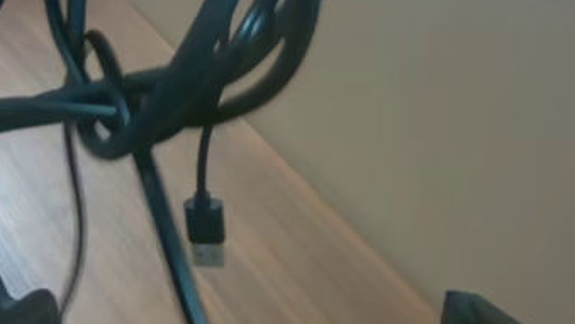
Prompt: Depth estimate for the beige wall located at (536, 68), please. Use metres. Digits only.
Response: 0.557

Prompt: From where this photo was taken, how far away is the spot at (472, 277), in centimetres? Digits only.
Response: 66.2

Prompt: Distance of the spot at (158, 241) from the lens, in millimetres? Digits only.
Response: 582

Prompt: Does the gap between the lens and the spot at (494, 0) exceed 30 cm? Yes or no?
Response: yes

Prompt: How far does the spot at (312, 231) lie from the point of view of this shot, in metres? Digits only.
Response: 0.698

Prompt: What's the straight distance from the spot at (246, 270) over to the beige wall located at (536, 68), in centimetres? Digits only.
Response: 36.6

